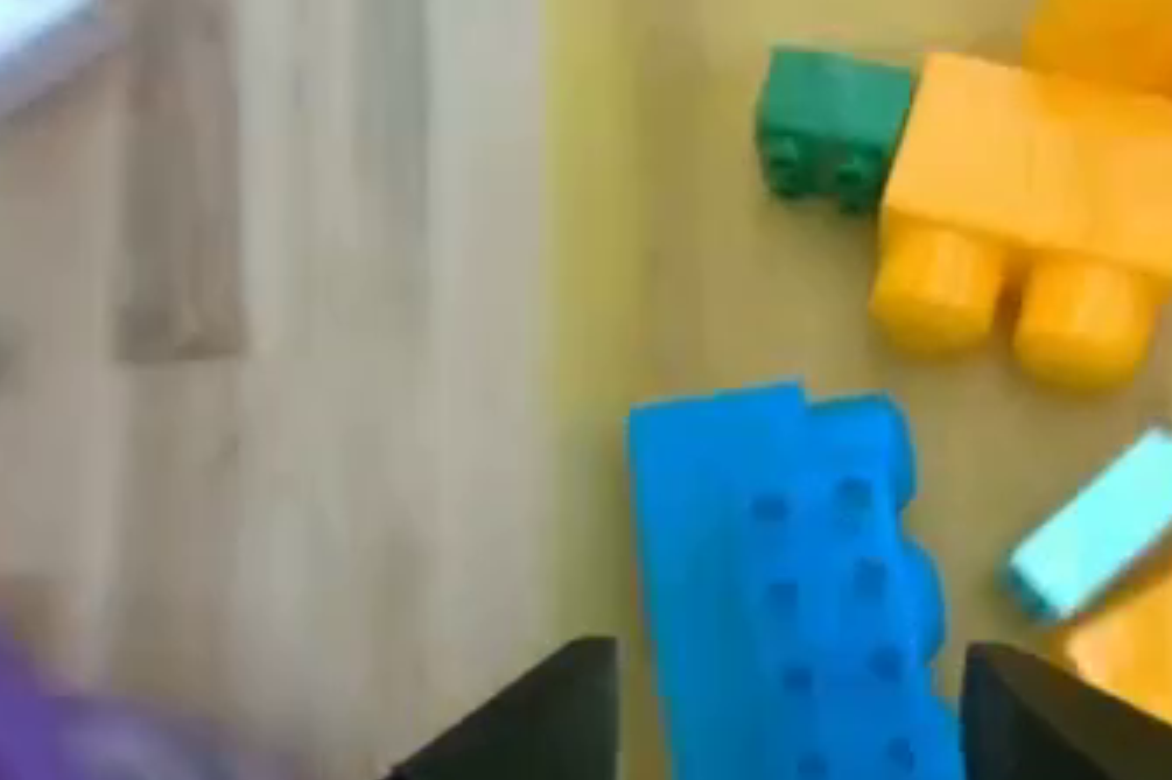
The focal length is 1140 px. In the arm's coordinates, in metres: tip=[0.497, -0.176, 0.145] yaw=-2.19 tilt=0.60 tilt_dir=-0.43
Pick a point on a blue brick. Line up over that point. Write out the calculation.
Blue brick: pixel (813, 697)
Going straight down, the gripper lands at: (814, 718)
Error right in the picture ≈ 0.000 m
Error up in the picture ≈ 0.004 m
Picture right, in the arm's axes = (cos(yaw), sin(yaw)) = (cos(-2.19), sin(-2.19)) = (-0.580, -0.814)
Picture up, in the arm's axes = (-sin(yaw), cos(yaw)) = (0.814, -0.580)
Move = error right · picture right + error up · picture up = 0.000 · (-0.580, -0.814) + 0.004 · (0.814, -0.580) = (0.003, -0.002) m
Target = tip + move = (0.497, -0.176) + (0.003, -0.002) = (0.500, -0.178) m
Distance to move = √(0.003² + (-0.002)²) = 0.004 m
Lined up before the move (within 0.02 m)? 0.004 < 0.02, so yes
